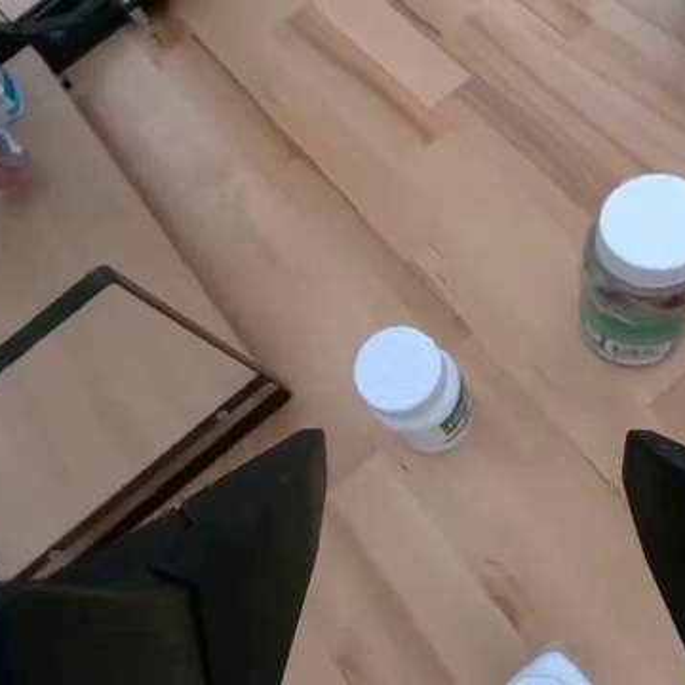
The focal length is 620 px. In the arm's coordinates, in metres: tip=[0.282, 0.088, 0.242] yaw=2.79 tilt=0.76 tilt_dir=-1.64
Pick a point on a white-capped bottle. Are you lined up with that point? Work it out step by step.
White-capped bottle: pixel (413, 391)
Where the gripper would land if lowered vertically: (559, 543)
Offset right in the image ≈ -0.058 m
Offset up in the image ≈ 0.065 m
Image right, in the arm's axes = (cos(yaw), sin(yaw)) = (cos(2.79), sin(2.79)) = (-0.939, 0.344)
Image up, in the arm's axes = (-sin(yaw), cos(yaw)) = (-0.344, -0.939)
Move = offset right · image right + offset up · image up = -0.058 · (-0.939, 0.344) + 0.065 · (-0.344, -0.939) = (0.032, -0.081) m
Goal = tip + move = (0.282, 0.088) + (0.032, -0.081) = (0.314, 0.007) m
Distance to move = √(0.032² + (-0.081)²) = 0.087 m
Lined up (within 0.02 m)? 0.087 ≥ 0.02, so no
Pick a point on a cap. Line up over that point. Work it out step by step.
Cap: pixel (659, 212)
Where the gripper would land if lowered vertically: (559, 543)
Offset right in the image ≈ 0.060 m
Offset up in the image ≈ 0.134 m
Image right, in the arm's axes = (cos(yaw), sin(yaw)) = (cos(2.79), sin(2.79)) = (-0.939, 0.344)
Image up, in the arm's axes = (-sin(yaw), cos(yaw)) = (-0.344, -0.939)
Move = offset right · image right + offset up · image up = 0.060 · (-0.939, 0.344) + 0.134 · (-0.344, -0.939) = (-0.102, -0.105) m
Goal = tip + move = (0.282, 0.088) + (-0.102, -0.105) = (0.180, -0.017) m
Distance to move = √((-0.102)² + (-0.105)²) = 0.146 m
Lined up to begin with (within 0.02 m)? 0.146 ≥ 0.02, so no
